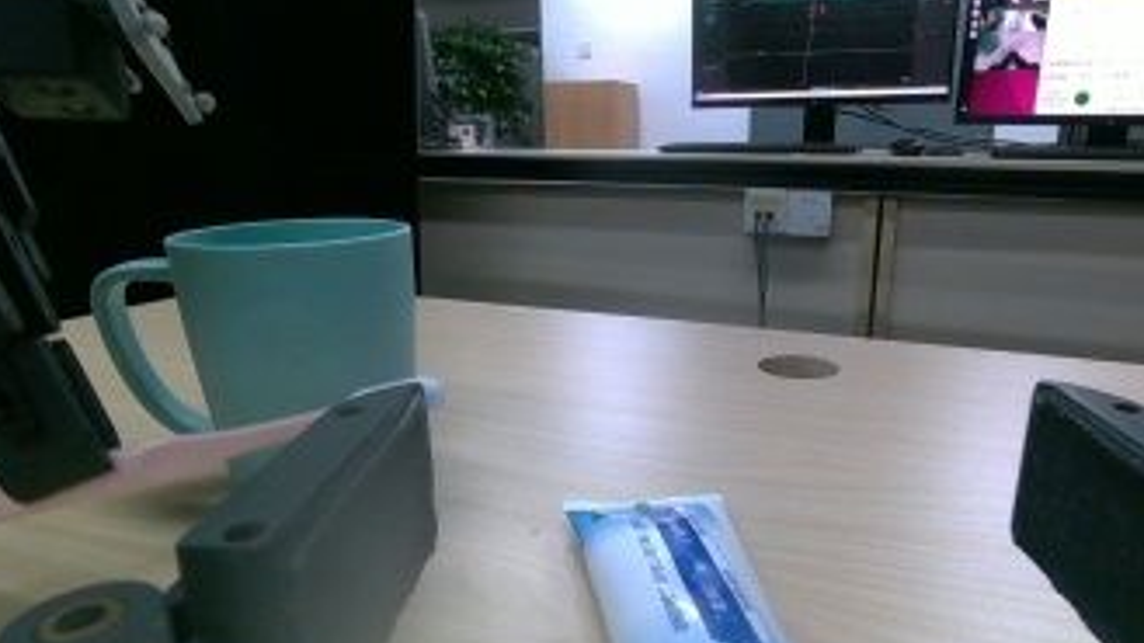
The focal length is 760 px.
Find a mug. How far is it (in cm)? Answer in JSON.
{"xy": [293, 286], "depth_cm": 25.7}
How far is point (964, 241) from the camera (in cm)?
137.5
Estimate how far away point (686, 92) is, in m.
4.173
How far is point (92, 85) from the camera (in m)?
0.198
